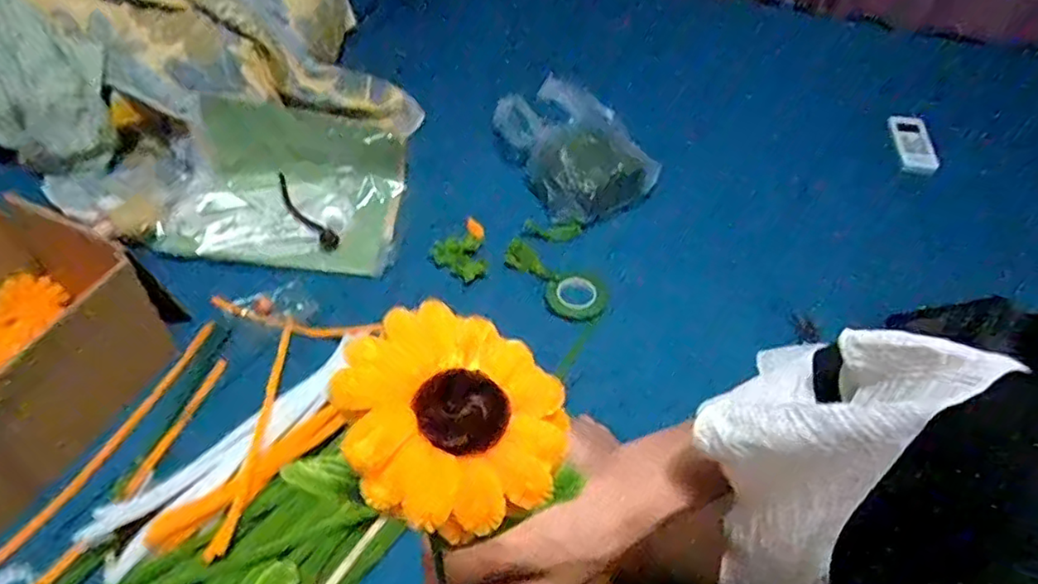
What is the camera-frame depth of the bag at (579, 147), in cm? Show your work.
Edges: (509, 94), (608, 219)
Real span across the view ≈ 22.7 cm
Apparent span = √((608 − 509)² + (219 − 94)²) = 159 px
Focal length ≈ 600 px
Depth = focal length × real span / apparent span = 600 × 22.7 / 159 = 85.7 cm
